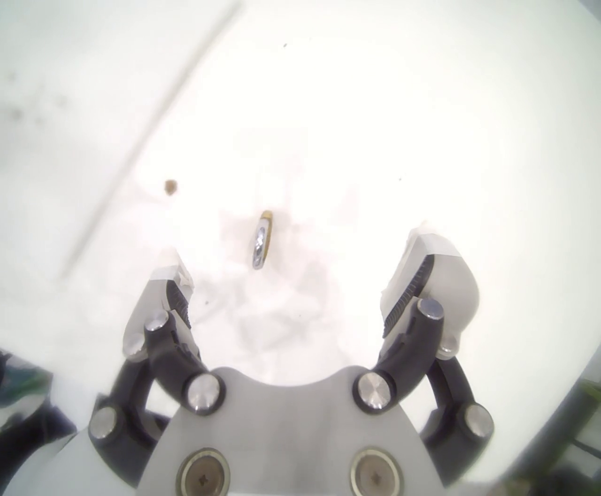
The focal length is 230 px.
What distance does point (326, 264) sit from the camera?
21.9 centimetres

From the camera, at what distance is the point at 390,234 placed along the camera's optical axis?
21.8 centimetres

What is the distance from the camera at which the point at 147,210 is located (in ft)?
0.65

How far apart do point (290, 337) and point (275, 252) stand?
0.303 feet

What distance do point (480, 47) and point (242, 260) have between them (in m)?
0.29

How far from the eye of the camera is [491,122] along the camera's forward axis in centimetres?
20.1

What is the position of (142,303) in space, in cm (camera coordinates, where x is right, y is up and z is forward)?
(-6.0, -2.6, 8.6)

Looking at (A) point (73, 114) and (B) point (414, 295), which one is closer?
(B) point (414, 295)

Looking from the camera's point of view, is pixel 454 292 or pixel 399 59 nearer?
pixel 454 292

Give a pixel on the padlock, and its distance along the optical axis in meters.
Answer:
[261,239], 0.148 meters

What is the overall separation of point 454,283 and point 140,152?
236 mm

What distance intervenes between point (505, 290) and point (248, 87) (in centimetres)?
33.5

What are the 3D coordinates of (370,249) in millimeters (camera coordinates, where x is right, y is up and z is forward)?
(72, -11, 219)

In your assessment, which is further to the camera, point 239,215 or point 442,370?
point 239,215

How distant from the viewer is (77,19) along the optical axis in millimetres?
160

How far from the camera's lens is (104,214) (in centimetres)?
19.4

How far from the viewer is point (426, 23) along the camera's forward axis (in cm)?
18.0

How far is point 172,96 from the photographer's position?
180 millimetres
